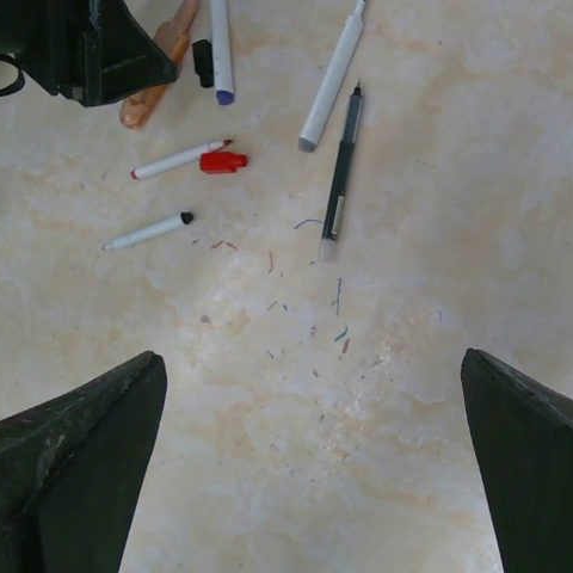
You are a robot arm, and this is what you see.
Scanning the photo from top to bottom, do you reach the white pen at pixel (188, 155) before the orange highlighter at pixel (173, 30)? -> no
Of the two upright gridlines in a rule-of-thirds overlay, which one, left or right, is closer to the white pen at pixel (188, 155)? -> left
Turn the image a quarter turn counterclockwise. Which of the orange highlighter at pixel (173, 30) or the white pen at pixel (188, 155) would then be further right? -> the white pen
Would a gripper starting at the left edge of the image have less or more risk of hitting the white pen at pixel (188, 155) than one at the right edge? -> more
